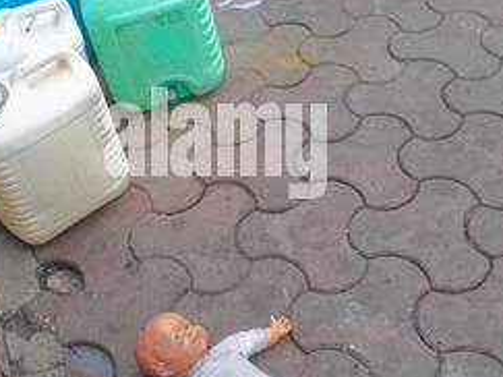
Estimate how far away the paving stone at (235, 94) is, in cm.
288.3
